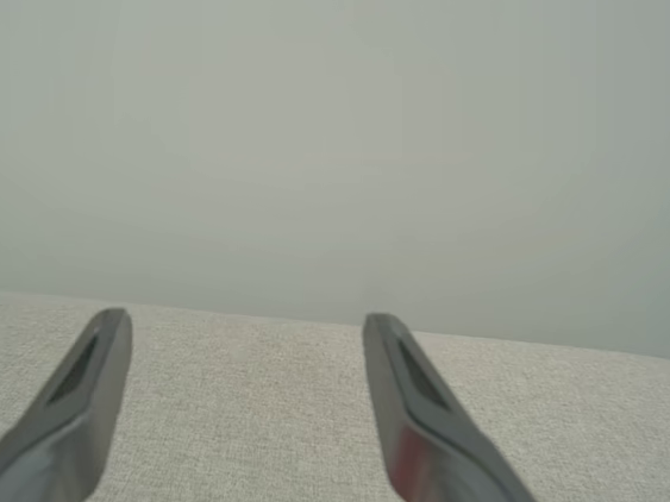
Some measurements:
Operator: Give the depth of point x=113, y=188 relative to the camera. A rough figure will do. Tell me briefly.
Robot: In camera coordinates, point x=113, y=188 has a depth of 69 cm.
Operator: Depth reading at point x=351, y=295? A rough figure will do. Tell me briefly.
Robot: From the viewpoint of this photo, point x=351, y=295 is 73 cm away.
Operator: I want to know how far point x=124, y=249 is from the camera. A rough figure will do. Tell me briefly.
Robot: The depth of point x=124, y=249 is 72 cm.
Operator: Of point x=539, y=242 and point x=104, y=427, which one is farther from the camera? Tell me briefly.
Robot: Comparing how far point x=104, y=427 and point x=539, y=242 are from the camera, the farther is point x=539, y=242.
Operator: Give the depth of point x=255, y=426 relative to the camera. A rough figure will do. Tell me briefly.
Robot: Relative to the camera, point x=255, y=426 sits at a depth of 35 cm.
